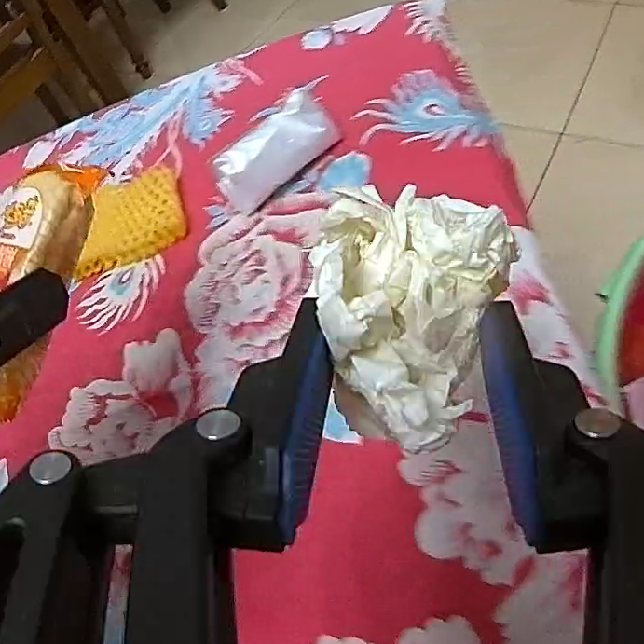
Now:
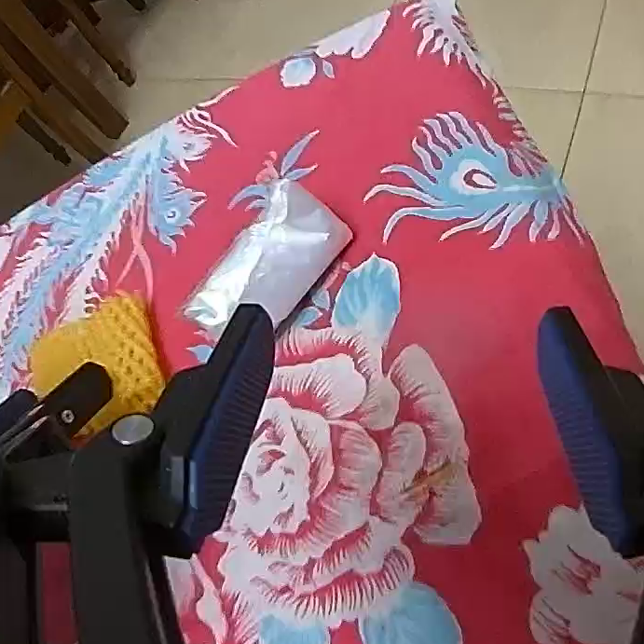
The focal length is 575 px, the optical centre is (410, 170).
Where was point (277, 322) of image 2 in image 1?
[275, 186]
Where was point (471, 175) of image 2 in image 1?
[430, 107]
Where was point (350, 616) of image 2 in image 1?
hidden
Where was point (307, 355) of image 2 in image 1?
[293, 210]
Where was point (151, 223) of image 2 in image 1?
[185, 130]
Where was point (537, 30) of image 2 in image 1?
[528, 75]
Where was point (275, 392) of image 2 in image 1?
[265, 231]
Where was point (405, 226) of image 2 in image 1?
[378, 134]
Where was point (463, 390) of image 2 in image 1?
hidden
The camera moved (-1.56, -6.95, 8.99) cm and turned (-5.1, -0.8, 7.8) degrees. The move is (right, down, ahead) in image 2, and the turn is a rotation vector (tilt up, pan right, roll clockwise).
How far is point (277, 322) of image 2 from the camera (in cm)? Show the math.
In image 1: (275, 186)
Lens distortion: too large to triangulate
Depth by eye ~ 21.5 cm
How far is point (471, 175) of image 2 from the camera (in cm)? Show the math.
In image 1: (430, 107)
Lens distortion: small
With the camera's turn undone = (430, 107) rotated by (5.1, 0.8, -7.8) degrees = (426, 52)
Shift in y = 52 - 175 = -123 px
Pixels from centre = 52 - 170 = -118 px
Depth = (focal length * move down - pixels from centre * move ahead) / shift = (575 * (-6.95) - (-118) * 8.99) / (-123) = (-3996.25 - (-1060.82)) / (-123) = -2935.43 / (-123) = 23.9 cm
